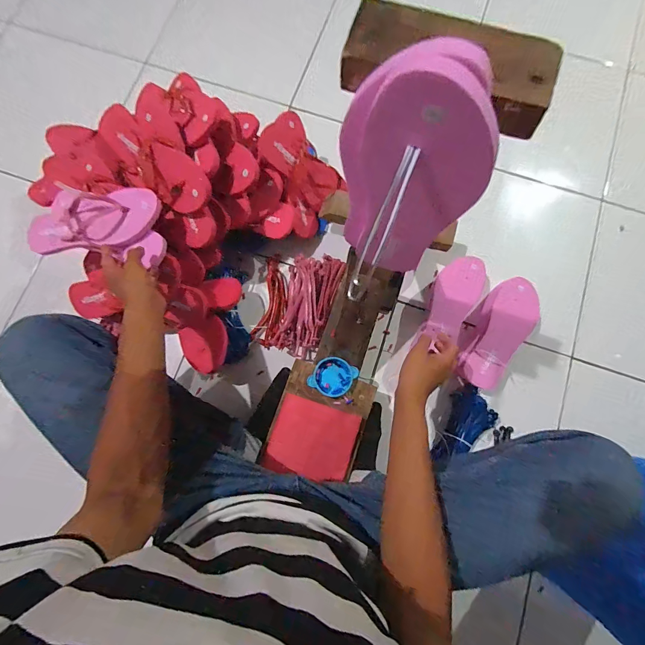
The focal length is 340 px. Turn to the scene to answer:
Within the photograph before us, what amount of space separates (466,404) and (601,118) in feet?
2.705

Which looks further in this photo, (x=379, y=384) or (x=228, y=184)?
(x=379, y=384)

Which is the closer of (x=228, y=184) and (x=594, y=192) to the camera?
(x=228, y=184)

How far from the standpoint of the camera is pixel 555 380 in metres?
0.727

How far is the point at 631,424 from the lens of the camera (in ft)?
2.882

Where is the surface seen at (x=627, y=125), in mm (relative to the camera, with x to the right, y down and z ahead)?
(768, -497, 848)

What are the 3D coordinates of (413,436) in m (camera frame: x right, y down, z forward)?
(0.120, 0.152, 0.447)

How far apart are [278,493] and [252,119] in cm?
67.7

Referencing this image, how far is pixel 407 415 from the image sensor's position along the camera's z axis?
46.1 cm

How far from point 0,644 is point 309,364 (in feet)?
1.657

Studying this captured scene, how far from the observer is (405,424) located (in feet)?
1.500

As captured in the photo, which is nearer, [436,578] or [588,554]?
[436,578]

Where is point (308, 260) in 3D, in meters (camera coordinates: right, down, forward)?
(-0.031, -0.134, 0.732)

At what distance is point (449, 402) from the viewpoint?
70.2cm

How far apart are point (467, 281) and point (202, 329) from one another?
0.538 meters

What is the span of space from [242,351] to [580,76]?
1085mm

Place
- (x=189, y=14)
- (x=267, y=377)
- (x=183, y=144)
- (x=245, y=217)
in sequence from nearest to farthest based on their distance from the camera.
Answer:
(x=183, y=144) < (x=245, y=217) < (x=267, y=377) < (x=189, y=14)

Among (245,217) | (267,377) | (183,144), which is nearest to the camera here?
(183,144)

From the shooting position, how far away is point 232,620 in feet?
0.685

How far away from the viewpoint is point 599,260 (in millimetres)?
810

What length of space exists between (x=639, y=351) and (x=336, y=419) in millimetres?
892

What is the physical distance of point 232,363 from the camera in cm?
72.3

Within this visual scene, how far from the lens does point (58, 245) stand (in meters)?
0.573
